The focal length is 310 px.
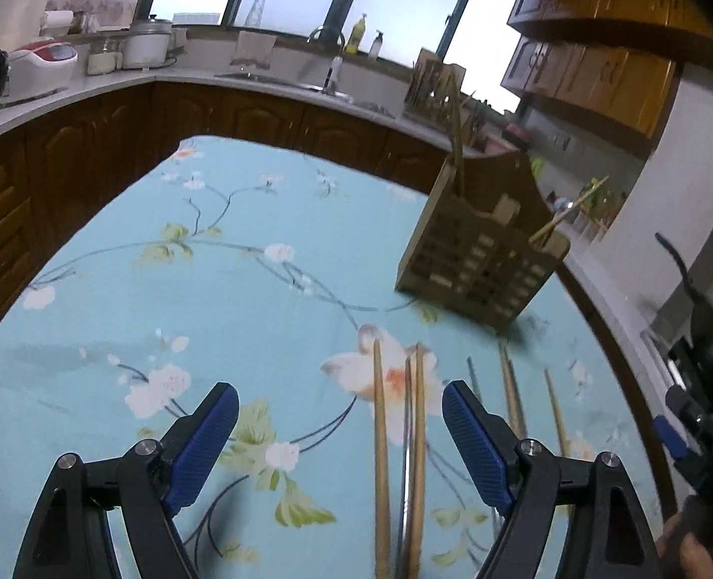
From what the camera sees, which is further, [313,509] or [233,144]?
[233,144]

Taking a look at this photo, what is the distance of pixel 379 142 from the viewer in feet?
3.830

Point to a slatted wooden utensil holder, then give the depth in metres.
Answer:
(481, 253), 0.283 metres

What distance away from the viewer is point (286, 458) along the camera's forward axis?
0.521 feet

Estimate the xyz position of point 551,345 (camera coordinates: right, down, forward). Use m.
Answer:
(0.268, 0.073, 0.359)

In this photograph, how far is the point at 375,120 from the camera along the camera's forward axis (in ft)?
3.631

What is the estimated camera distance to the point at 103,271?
19.8 centimetres

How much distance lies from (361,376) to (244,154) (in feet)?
1.412

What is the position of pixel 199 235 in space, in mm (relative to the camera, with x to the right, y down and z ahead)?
(-156, -56, 279)

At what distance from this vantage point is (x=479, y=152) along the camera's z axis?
149.8cm

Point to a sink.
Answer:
(285,83)

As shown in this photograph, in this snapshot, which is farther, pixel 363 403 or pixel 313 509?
pixel 363 403

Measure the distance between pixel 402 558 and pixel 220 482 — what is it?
116mm

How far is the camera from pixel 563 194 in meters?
1.241

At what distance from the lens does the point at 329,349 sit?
9.20 inches

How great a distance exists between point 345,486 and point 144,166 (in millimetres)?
1524

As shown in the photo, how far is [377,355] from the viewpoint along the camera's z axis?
246mm

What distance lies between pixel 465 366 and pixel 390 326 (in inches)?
3.22

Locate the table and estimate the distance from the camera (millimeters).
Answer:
(151, 294), 205 millimeters

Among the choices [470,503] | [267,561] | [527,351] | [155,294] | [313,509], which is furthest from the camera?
[527,351]
